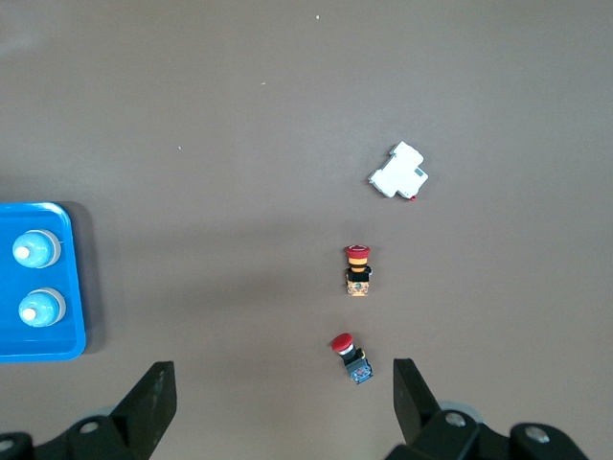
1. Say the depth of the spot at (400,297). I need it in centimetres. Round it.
62 centimetres
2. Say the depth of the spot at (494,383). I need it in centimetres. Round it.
64 centimetres
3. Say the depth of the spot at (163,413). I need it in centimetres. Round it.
14 centimetres
